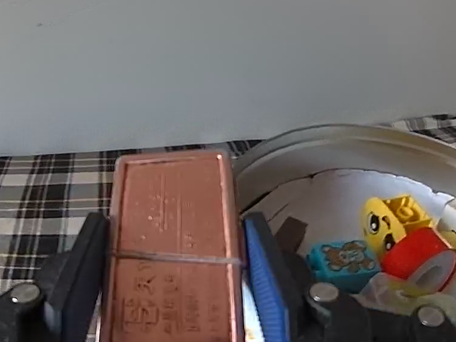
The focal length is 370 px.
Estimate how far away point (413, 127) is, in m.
0.445
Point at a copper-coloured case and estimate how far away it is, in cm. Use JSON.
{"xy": [172, 290], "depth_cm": 9.6}
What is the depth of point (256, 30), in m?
0.368
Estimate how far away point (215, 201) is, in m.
0.114
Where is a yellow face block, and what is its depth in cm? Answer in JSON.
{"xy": [384, 230], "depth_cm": 21.9}
